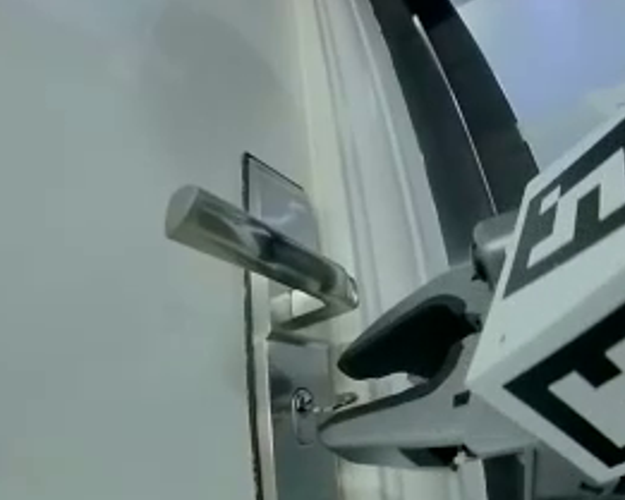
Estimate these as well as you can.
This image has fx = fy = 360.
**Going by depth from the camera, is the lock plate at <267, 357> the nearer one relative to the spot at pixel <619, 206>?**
No

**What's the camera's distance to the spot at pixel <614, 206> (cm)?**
7.0 cm

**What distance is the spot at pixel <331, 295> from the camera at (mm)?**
205 mm

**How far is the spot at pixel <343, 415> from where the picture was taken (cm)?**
16.7 cm

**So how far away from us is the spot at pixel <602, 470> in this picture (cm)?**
7.5 cm

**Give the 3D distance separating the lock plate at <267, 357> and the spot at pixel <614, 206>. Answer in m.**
0.190 m

